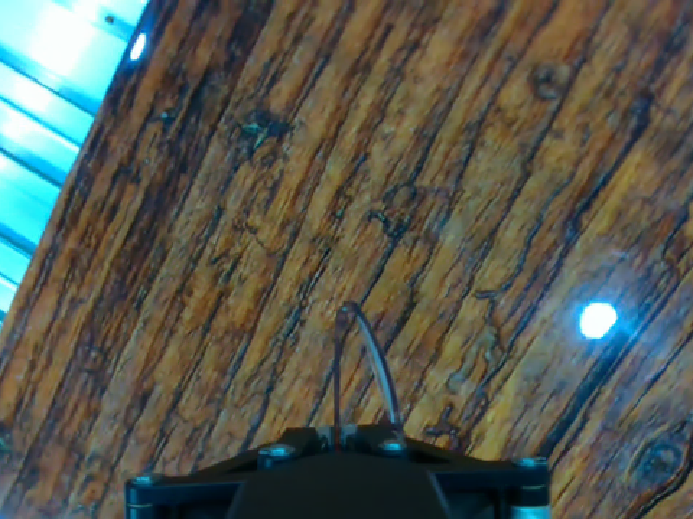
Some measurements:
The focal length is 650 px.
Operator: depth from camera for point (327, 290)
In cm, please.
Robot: 31.9 centimetres
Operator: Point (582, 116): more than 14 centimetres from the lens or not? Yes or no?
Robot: Yes
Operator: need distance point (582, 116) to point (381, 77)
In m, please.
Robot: 0.094 metres
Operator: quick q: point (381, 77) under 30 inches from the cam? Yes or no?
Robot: Yes
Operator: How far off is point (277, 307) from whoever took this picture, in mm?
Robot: 322 millimetres
